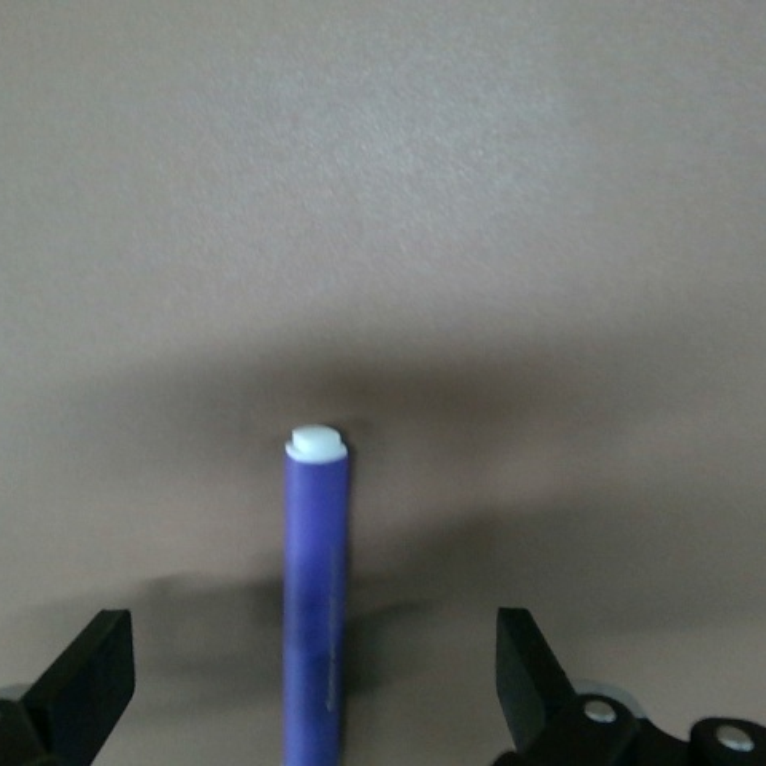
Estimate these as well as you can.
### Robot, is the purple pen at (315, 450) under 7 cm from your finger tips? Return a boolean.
true

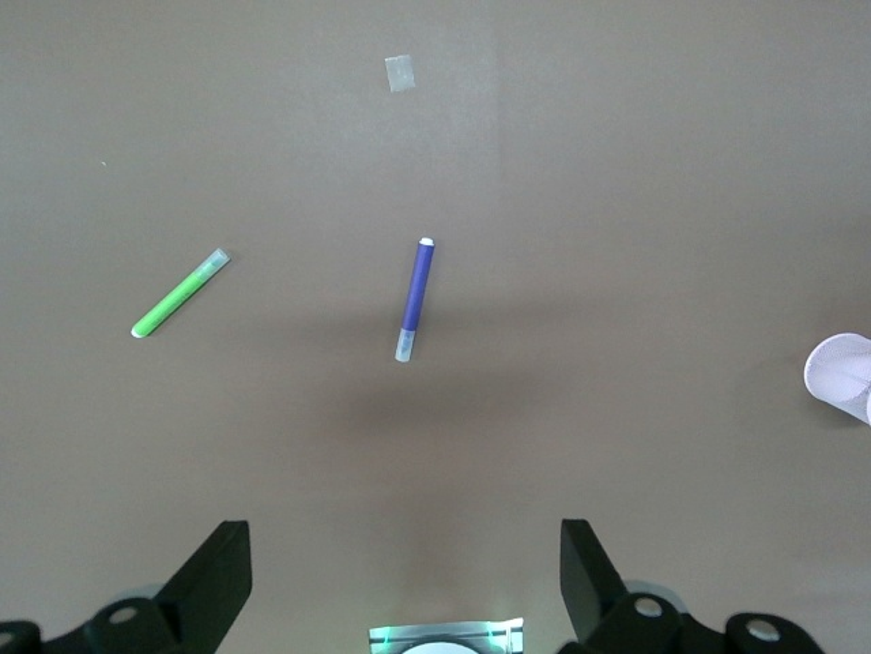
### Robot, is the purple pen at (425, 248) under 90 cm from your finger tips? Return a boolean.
true

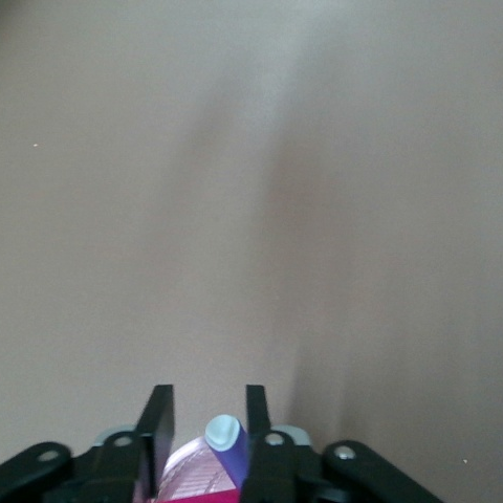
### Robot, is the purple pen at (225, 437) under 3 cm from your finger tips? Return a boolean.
true

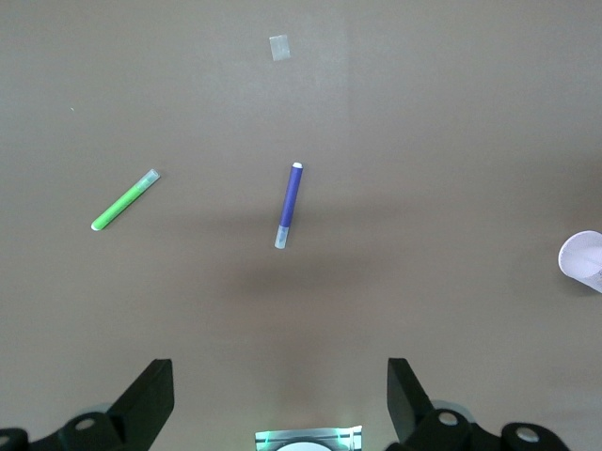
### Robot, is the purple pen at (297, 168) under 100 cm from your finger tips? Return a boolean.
true

